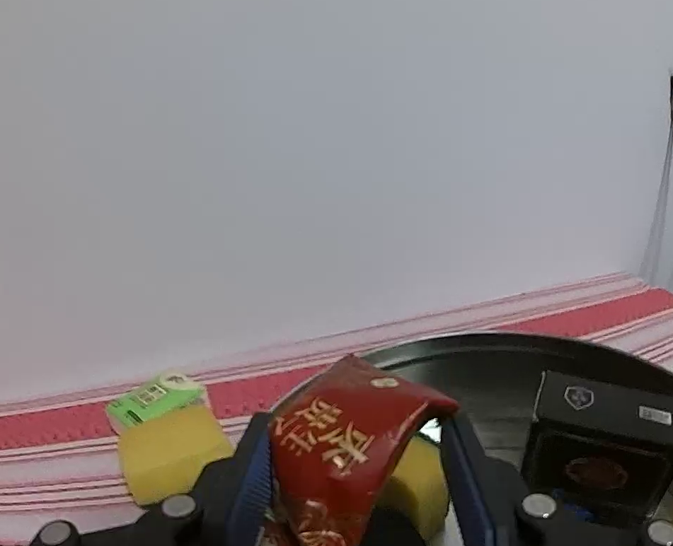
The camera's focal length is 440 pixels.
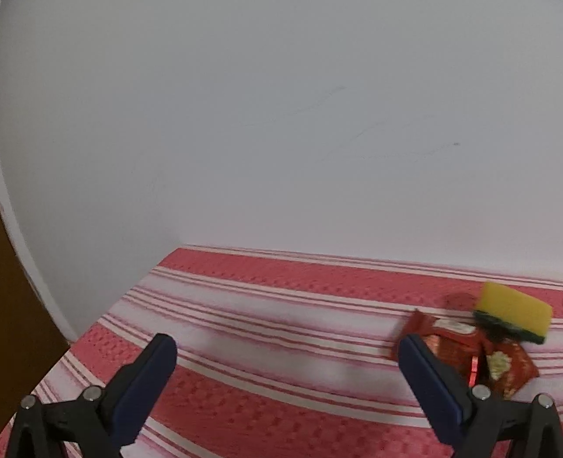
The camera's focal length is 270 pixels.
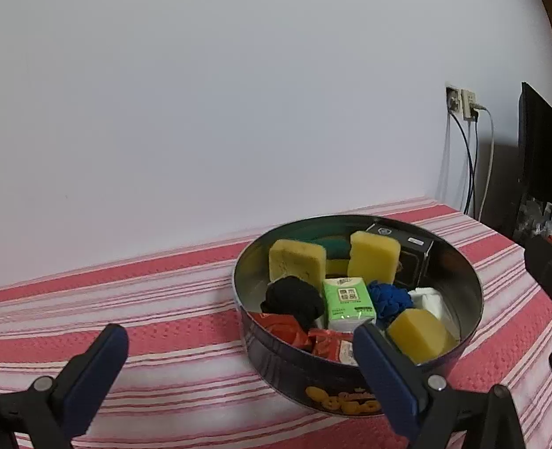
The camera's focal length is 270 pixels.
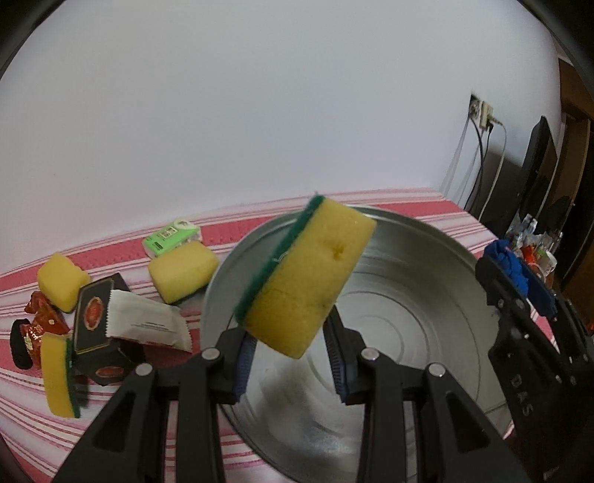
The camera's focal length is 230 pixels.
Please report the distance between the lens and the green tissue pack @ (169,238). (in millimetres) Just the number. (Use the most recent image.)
246
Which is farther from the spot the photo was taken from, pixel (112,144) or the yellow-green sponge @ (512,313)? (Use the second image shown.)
pixel (112,144)
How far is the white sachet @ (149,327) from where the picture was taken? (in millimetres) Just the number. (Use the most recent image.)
149
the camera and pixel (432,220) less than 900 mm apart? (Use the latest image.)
yes
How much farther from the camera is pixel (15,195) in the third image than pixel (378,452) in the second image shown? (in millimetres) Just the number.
200
